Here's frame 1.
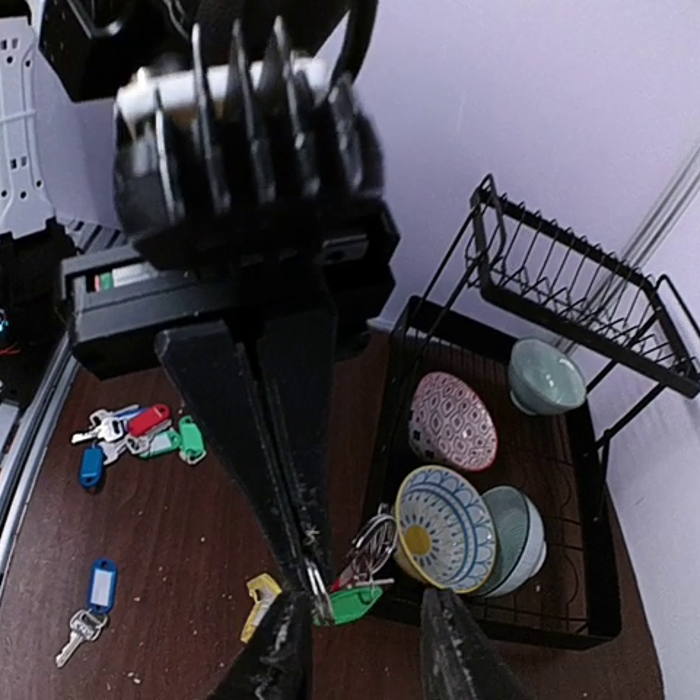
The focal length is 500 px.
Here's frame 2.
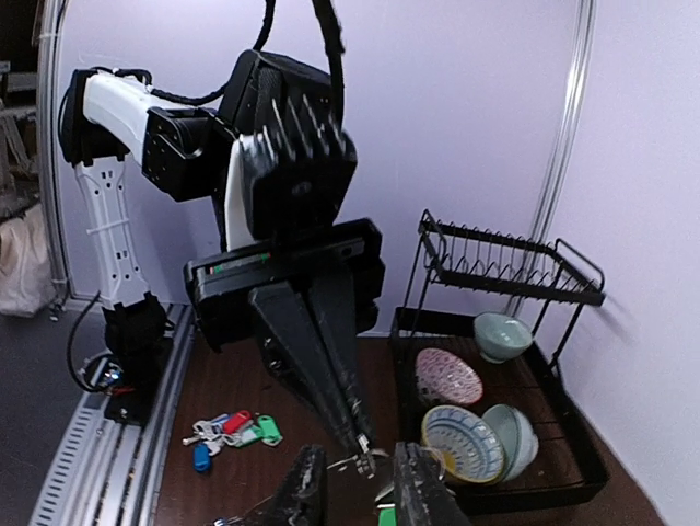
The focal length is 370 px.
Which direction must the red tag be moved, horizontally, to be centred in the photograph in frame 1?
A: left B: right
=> B
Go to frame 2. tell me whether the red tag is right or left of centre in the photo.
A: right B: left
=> B
